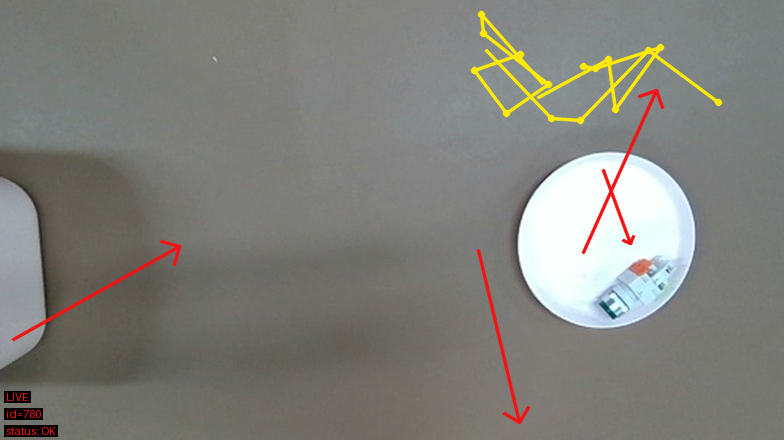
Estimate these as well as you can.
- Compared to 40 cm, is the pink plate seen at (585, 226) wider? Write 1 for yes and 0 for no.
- 0
